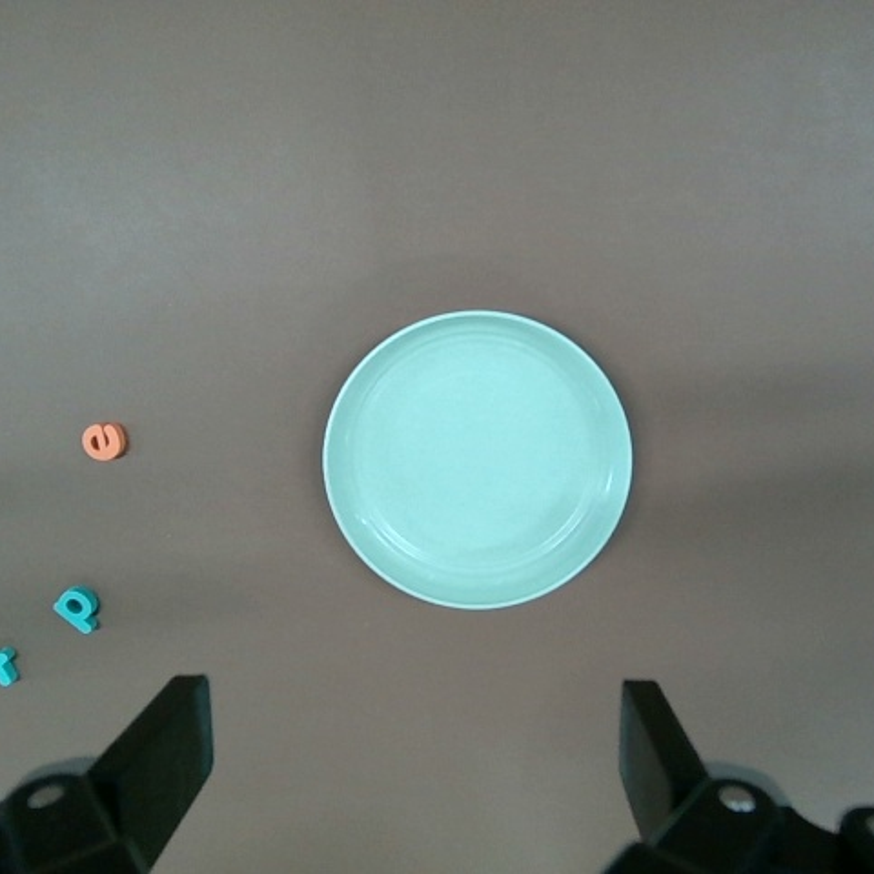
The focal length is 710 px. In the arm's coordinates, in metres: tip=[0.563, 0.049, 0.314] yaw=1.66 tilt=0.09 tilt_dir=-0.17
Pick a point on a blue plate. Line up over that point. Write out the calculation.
Blue plate: at (477, 441)
Going straight down, the gripper lands at: (458, 435)
Gap right in the image ~ 0.014 m
Gap up in the image ~ -0.004 m
Image right, in the arm's axes = (cos(yaw), sin(yaw)) = (cos(1.66), sin(1.66)) = (-0.089, 0.996)
Image up, in the arm's axes = (-sin(yaw), cos(yaw)) = (-0.996, -0.089)
Move = gap right * image right + gap up * image up = 0.014 * (-0.089, 0.996) + (-0.004) * (-0.996, -0.089) = (0.003, 0.014) m
Target = tip + move = (0.563, 0.049) + (0.003, 0.014) = (0.566, 0.063) m
Distance to move = sqrt(0.003**2 + 0.014**2) = 0.014 m
Lined up before the move (within 0.02 m)? 0.014 < 0.02, so yes
